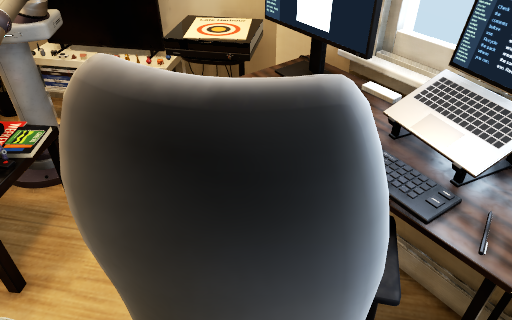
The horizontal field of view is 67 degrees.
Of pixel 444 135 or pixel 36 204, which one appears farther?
pixel 36 204

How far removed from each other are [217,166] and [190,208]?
0.06 m

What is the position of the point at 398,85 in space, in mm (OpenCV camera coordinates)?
(485, -254, 1318)

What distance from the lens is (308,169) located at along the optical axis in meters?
0.34

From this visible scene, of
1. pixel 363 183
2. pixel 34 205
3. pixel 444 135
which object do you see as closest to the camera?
pixel 363 183

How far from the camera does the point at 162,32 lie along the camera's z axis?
225.5 centimetres

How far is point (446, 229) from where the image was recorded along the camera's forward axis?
31.75 inches

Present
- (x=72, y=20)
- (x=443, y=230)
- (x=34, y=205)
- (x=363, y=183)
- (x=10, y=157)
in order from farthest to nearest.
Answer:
(x=72, y=20) > (x=34, y=205) > (x=10, y=157) > (x=443, y=230) > (x=363, y=183)

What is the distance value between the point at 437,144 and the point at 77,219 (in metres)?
0.80

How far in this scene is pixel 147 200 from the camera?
14.99 inches

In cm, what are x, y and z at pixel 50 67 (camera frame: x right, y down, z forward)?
(-128.5, -57.8, 242.2)

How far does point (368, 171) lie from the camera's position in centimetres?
36.8

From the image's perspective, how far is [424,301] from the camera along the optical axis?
1.53m

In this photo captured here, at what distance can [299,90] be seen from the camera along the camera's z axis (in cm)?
34.1

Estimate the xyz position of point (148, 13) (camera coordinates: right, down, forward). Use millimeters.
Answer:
(-606, -826, 2185)

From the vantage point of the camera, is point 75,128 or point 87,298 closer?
point 75,128

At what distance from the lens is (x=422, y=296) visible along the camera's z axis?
5.064ft

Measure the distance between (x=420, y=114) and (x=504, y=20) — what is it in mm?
283

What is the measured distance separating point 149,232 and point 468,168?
2.433 ft

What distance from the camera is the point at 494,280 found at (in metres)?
0.72

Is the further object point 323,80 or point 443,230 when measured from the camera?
point 443,230

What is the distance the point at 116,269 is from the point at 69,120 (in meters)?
0.23

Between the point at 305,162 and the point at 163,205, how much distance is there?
0.14 m
